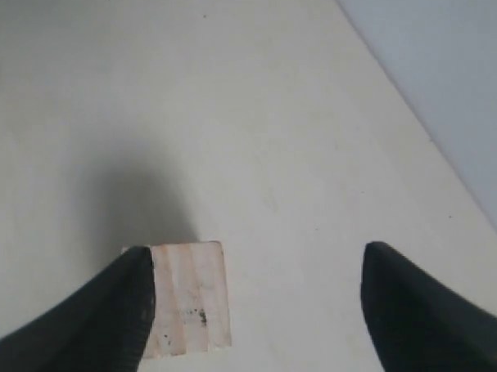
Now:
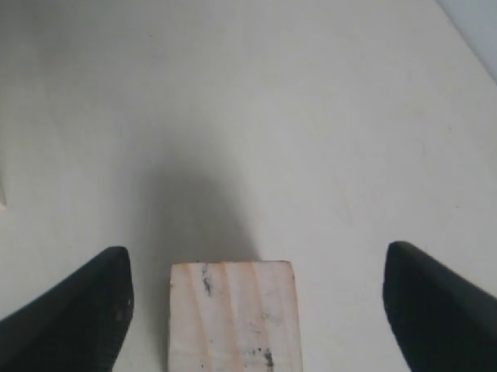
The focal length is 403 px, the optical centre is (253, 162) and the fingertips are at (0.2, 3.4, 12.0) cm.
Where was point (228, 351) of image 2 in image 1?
[170, 312]
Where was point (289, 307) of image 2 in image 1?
[219, 276]
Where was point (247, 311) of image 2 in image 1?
[185, 282]
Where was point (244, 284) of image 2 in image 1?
[182, 260]
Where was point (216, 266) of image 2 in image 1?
[159, 248]
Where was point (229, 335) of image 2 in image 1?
[171, 300]
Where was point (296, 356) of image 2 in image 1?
[225, 313]
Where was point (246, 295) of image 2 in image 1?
[184, 269]
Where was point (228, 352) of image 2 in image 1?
[170, 313]
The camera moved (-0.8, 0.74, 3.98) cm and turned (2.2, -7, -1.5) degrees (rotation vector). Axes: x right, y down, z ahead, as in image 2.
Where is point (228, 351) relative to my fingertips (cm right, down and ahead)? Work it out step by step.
In image 1: (170, 312)
Lens distortion: small
Corrected for the turn = (170, 312) rotated by (-2.2, 7, 1.5) degrees = (215, 325)
Shift in y = 325 - 351 = -26 px
Pixels from centre = 325 - 162 = 163 px
Depth = (focal length * move down - pixels from centre * move ahead) / shift = (403 * 0.74 - 163 * 3.98) / (-26) = (298.22 - 648.74) / (-26) = -350.52 / (-26) = 13.5 cm
Right of the camera = (x - centre x) * depth / focal length = (228 - 253) * 13.5 / 403 = -0.8 cm
Down from the camera = (y - centre y) * depth / focal length = (351 - 162) * 13.5 / 403 = 6.3 cm
Offset = (right, down, depth) - fingertips = (-0.8, 6.3, 13.5) - (0.2, 3.4, 12.0) = (-1.0, 2.9, 1.5) cm
Would closing now pinch that exact spot? no
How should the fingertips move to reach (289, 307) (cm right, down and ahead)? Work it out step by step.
In image 1: (219, 276)
Lens distortion: small
Corrected for the turn = (219, 276) rotated by (-2.2, 7, 1.5) degrees = (265, 292)
Shift in x = 265 - 289 = -24 px
Pixels from centre = 265 - 253 = 12 px
Depth = (focal length * move right - pixels from centre * move ahead) / shift = (403 * (-0.8) - 12 * 3.98) / (-24) = (-322.4 - 47.76) / (-24) = -370.16 / (-24) = 15.4 cm
Right of the camera = (x - centre x) * depth / focal length = (289 - 253) * 15.4 / 403 = 1.4 cm
Down from the camera = (y - centre y) * depth / focal length = (307 - 162) * 15.4 / 403 = 5.5 cm
Offset = (right, down, depth) - fingertips = (1.4, 5.5, 15.4) - (0.2, 3.4, 12.0) = (1.2, 2.1, 3.4) cm
Would closing now pinch that exact spot? no
